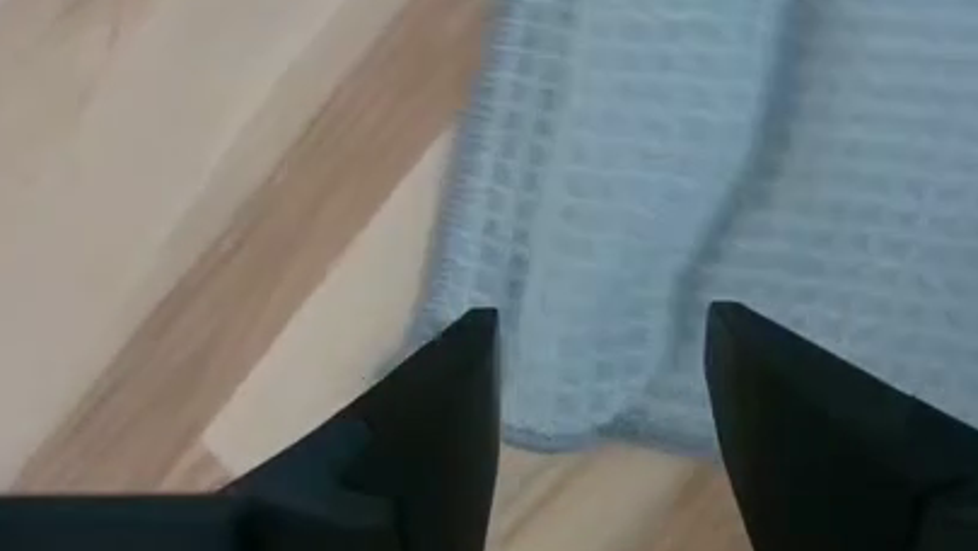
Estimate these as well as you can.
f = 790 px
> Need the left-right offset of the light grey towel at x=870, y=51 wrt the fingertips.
6.7 cm to the right
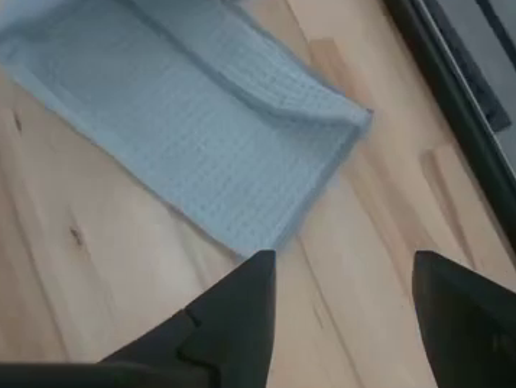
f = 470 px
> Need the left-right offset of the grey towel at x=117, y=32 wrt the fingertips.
13.4 cm to the left
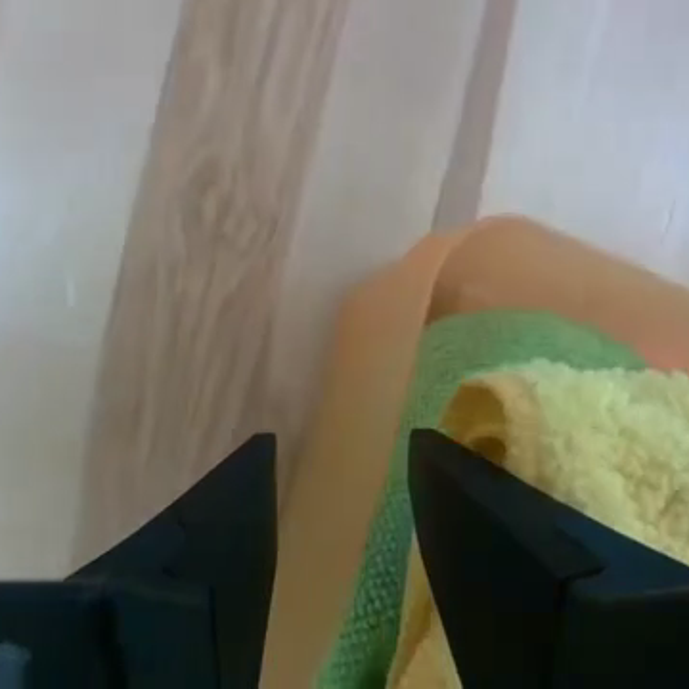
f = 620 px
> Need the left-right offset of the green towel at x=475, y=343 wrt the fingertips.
3.7 cm to the right
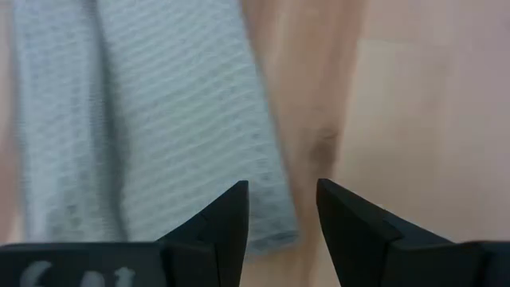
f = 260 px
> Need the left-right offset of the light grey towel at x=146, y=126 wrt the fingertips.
7.3 cm to the left
